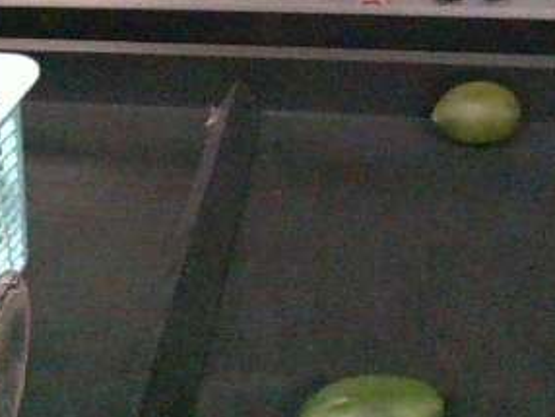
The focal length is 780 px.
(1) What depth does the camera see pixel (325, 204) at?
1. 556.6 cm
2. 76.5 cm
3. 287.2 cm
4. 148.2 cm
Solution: 2
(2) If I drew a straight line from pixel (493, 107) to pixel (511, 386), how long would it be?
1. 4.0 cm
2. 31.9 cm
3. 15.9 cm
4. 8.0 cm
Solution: 2
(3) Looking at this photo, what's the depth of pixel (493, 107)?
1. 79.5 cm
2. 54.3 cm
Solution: 1
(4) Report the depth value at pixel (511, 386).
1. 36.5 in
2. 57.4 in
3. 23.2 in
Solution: 3
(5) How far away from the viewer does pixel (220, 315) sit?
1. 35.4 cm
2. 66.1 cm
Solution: 2
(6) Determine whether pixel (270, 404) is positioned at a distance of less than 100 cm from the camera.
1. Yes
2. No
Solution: 1
